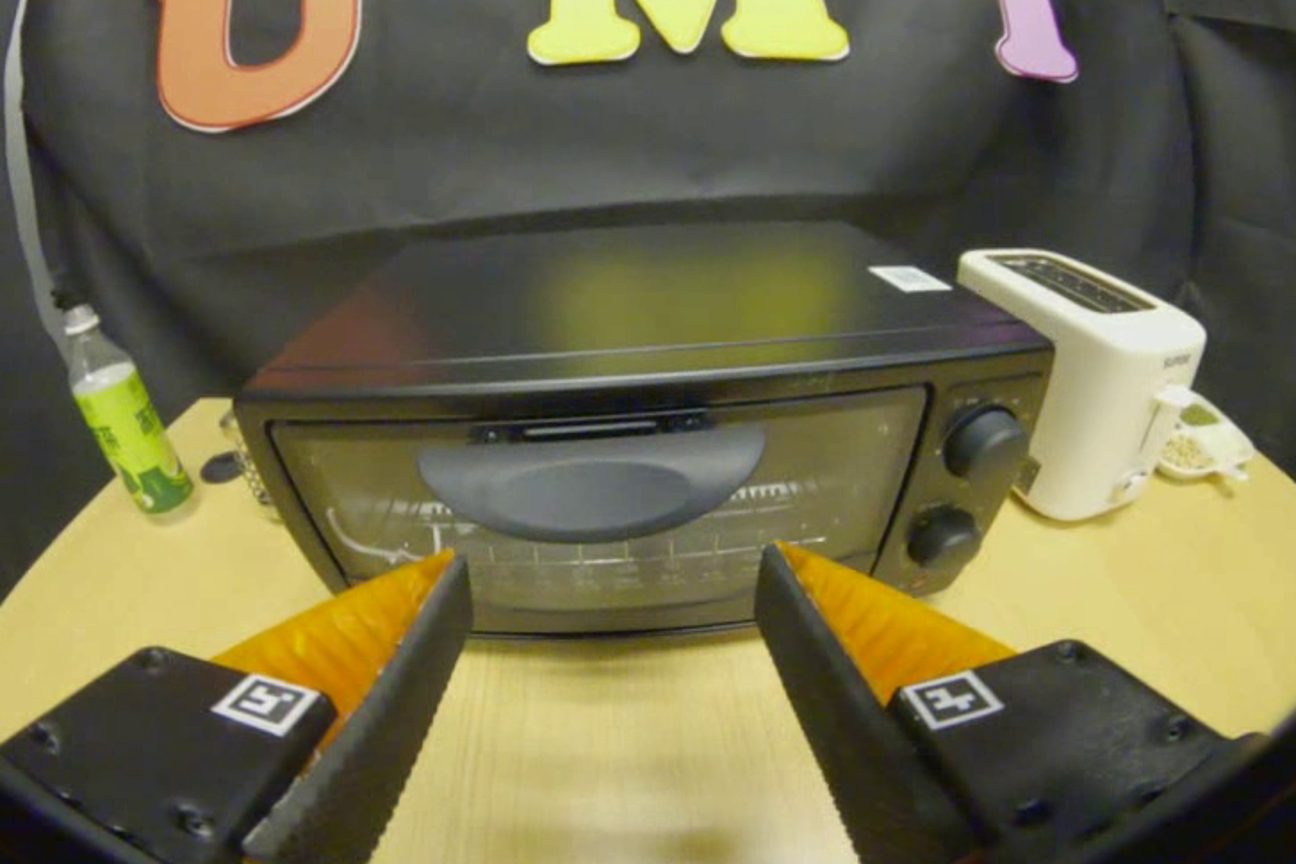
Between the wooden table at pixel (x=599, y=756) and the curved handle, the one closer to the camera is the curved handle.
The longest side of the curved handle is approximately 9.6 centimetres.
